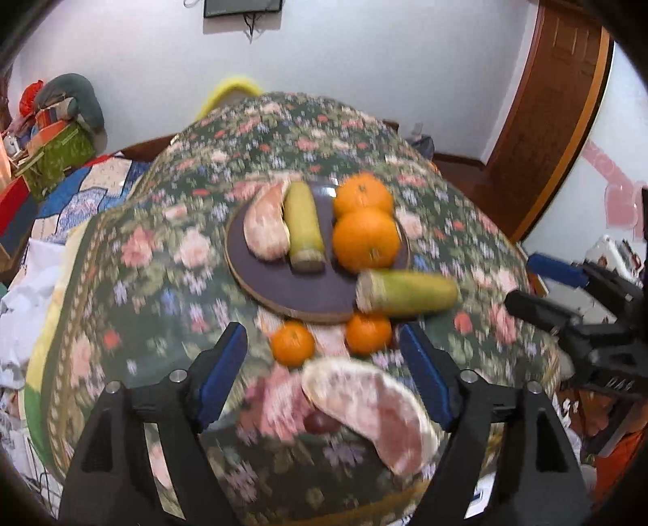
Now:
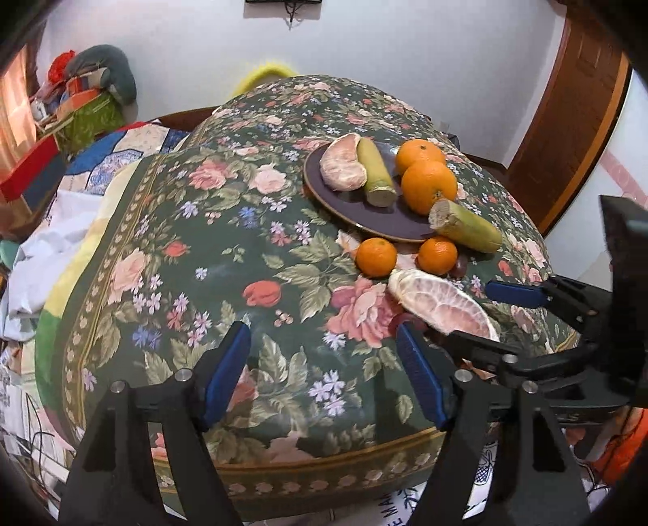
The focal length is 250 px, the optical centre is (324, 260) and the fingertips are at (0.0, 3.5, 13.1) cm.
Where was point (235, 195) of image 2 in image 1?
[161, 272]
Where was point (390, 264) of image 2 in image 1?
[306, 354]
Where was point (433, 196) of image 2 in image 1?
[368, 255]
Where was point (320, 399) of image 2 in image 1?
[236, 486]
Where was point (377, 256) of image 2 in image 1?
[289, 350]
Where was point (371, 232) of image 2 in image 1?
[290, 313]
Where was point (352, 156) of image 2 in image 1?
[277, 214]
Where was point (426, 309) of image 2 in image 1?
[339, 408]
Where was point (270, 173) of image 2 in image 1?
[195, 240]
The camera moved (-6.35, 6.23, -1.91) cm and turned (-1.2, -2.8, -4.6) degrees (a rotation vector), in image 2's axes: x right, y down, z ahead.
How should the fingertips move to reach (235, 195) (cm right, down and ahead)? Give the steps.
Match in image 1: (161, 272)
Lens distortion: too large to triangulate
Depth by eye ~ 23.9 cm
Right of the camera ~ -9.1 cm
Down from the camera ~ -6.7 cm
Offset = (right, down, depth) - fingertips = (-9.1, -6.7, 23.9) - (0.0, 3.5, 13.1) = (-9.1, -10.2, 10.8) cm
Would the fingertips close on that exact spot? no
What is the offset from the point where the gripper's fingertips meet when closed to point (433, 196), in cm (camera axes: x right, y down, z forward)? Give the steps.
Match in image 1: (368, 255)
Lens distortion: too large to triangulate
Depth by eye ~ 23.3 cm
Right of the camera ~ 11.1 cm
Down from the camera ~ -6.6 cm
Offset = (right, down, depth) - fingertips = (11.1, -6.6, 23.3) - (0.0, 3.5, 13.1) = (11.1, -10.1, 10.2) cm
Would the fingertips close on that exact spot? no
